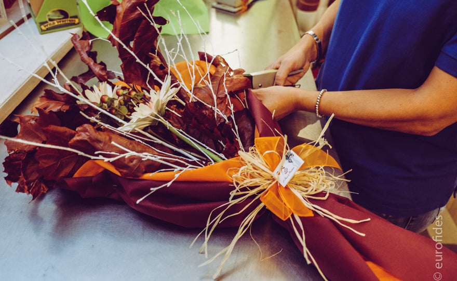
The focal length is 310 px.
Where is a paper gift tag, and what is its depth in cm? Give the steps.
Pixel: (289, 167)
Edges: (279, 183), (296, 154)
Size in pixels = √((296 - 279)² + (183 - 154)²) = 34 px
Physical size ≈ 5.6 cm
Depth = focal length × physical size / size in pixels = 310 × 5.6 / 34 = 51.1 cm
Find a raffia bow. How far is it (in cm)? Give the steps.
Pixel: (274, 192)
Edges: (190, 245), (335, 161)
Size in pixels = √((335 - 190)² + (245 - 161)²) = 168 px
Physical size ≈ 29.0 cm
Depth = focal length × physical size / size in pixels = 310 × 29.0 / 168 = 53.5 cm
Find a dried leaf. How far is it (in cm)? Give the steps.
Pixel: (105, 145)
Edges: (76, 133), (158, 168)
Size in pixels = √((158 - 76)² + (168 - 133)²) = 89 px
Physical size ≈ 15.1 cm
Depth = focal length × physical size / size in pixels = 310 × 15.1 / 89 = 52.6 cm
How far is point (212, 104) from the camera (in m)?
0.585
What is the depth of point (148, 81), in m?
0.612
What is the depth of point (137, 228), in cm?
59.4
